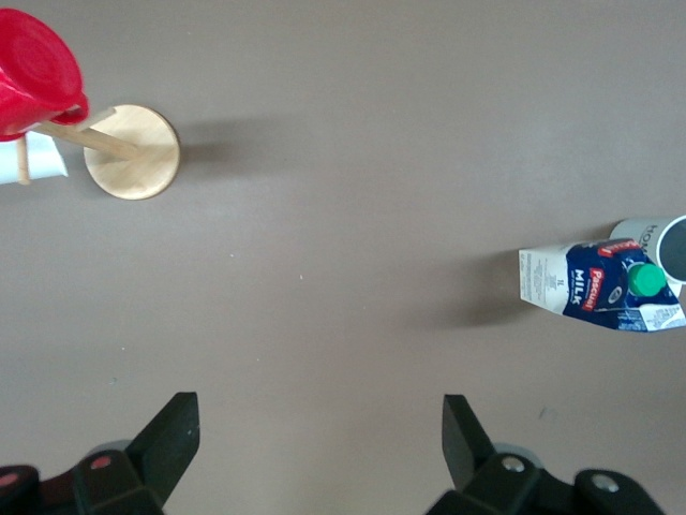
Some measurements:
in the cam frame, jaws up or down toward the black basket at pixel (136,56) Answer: not in this picture
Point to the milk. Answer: (600,288)
